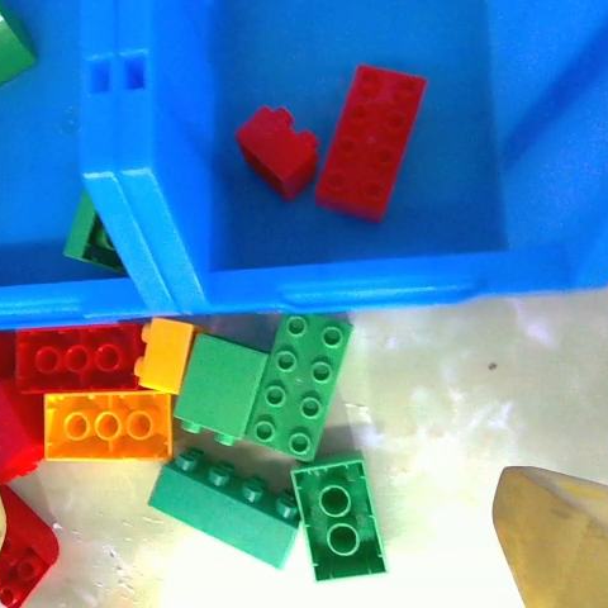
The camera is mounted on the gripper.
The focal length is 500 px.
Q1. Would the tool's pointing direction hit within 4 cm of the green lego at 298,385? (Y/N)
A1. N

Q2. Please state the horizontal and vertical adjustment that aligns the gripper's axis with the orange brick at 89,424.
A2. Left by 7.3 cm and down by 7.8 cm

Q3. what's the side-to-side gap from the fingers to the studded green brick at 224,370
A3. Left by 0.7 cm

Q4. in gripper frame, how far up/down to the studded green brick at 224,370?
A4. Down by 4.3 cm

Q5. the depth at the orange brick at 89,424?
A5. 23.4 cm

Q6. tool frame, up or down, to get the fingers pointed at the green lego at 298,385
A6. Down

